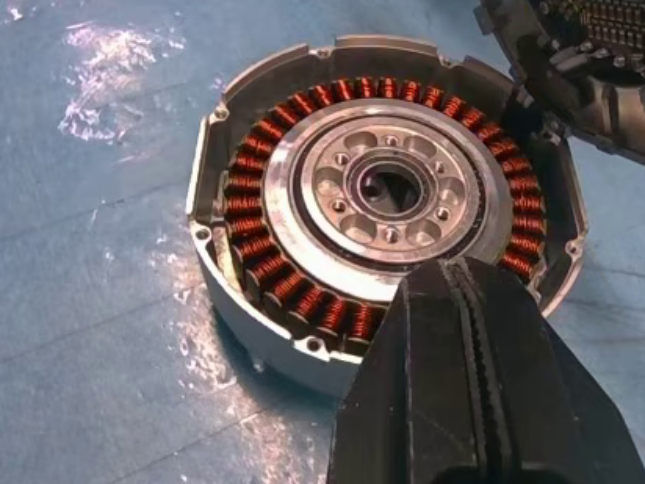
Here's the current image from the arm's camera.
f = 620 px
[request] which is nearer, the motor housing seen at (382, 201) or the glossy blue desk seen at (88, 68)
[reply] Should be the motor housing.
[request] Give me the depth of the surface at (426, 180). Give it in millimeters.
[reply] The surface at (426, 180) sits about 150 millimeters away.
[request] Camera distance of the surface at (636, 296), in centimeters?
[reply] Somewhere near 16.6 centimeters.
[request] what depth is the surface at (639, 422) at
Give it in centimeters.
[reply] Estimated at 15.0 centimeters.
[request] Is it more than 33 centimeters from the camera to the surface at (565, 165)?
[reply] No.
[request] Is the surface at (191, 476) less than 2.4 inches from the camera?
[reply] No.
